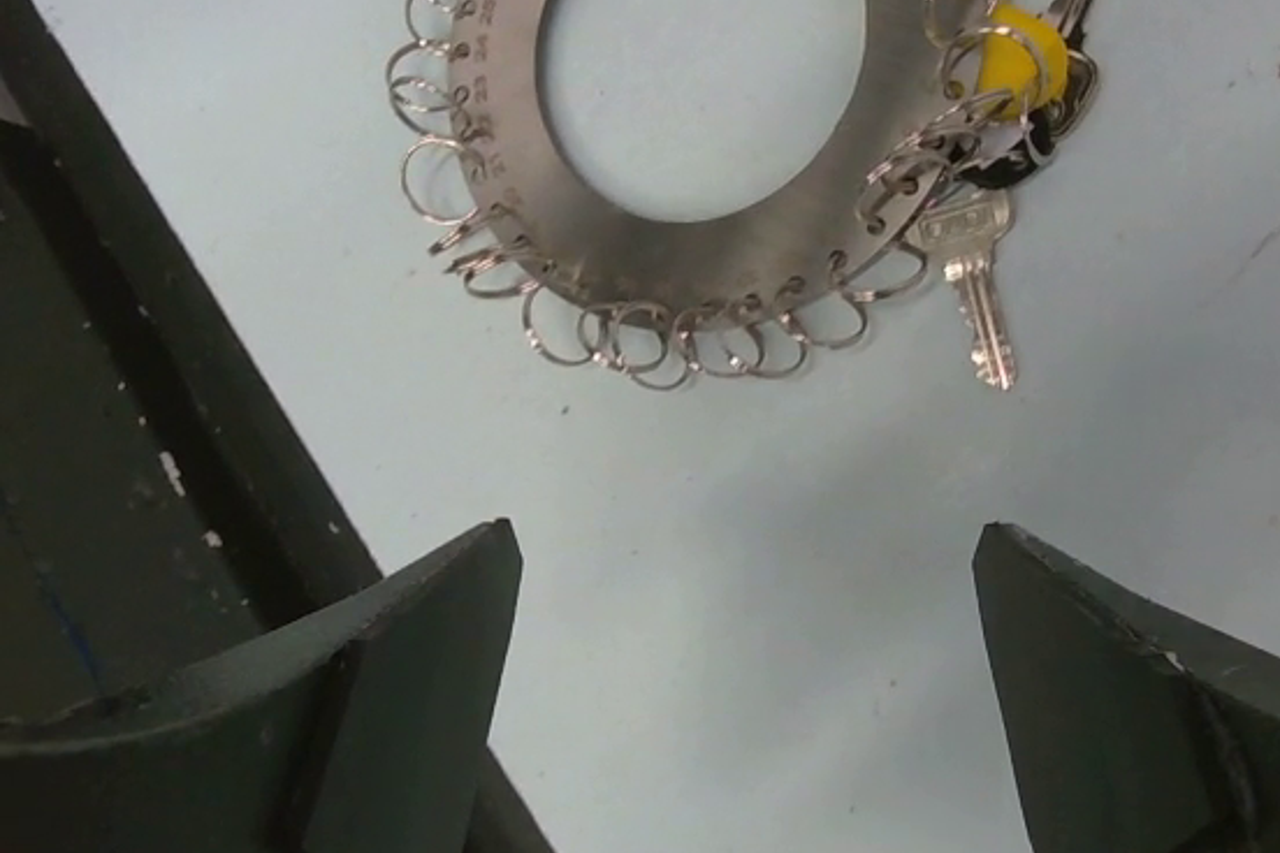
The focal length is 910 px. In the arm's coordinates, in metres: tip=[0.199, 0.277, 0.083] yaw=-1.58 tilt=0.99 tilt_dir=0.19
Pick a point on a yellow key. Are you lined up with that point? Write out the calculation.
Yellow key: at (1007, 66)
Where the gripper would land, going straight down: (833, 534)
Error right in the image: about 0.043 m
Error up in the image: about 0.103 m
Image right, in the arm's axes = (cos(yaw), sin(yaw)) = (cos(-1.58), sin(-1.58)) = (-0.009, -1.000)
Image up, in the arm's axes = (-sin(yaw), cos(yaw)) = (1.000, -0.009)
Move = error right * image right + error up * image up = 0.043 * (-0.009, -1.000) + 0.103 * (1.000, -0.009) = (0.103, -0.044) m
Target = tip + move = (0.199, 0.277) + (0.103, -0.044) = (0.302, 0.233) m
Distance to move = sqrt(0.103^2 + (-0.044)^2) = 0.112 m
Lined up (within 0.02 m)? 0.112 >= 0.02, so no
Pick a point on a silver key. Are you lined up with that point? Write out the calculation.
Silver key: at (961, 228)
Where the gripper would land, going straight down: (833, 534)
Error right in the image: about 0.031 m
Error up in the image: about 0.070 m
Image right, in the arm's axes = (cos(yaw), sin(yaw)) = (cos(-1.58), sin(-1.58)) = (-0.009, -1.000)
Image up, in the arm's axes = (-sin(yaw), cos(yaw)) = (1.000, -0.009)
Move = error right * image right + error up * image up = 0.031 * (-0.009, -1.000) + 0.070 * (1.000, -0.009) = (0.070, -0.032) m
Target = tip + move = (0.199, 0.277) + (0.070, -0.032) = (0.269, 0.245) m
Distance to move = sqrt(0.070^2 + (-0.032)^2) = 0.077 m
Lined up (within 0.02 m)? 0.077 >= 0.02, so no
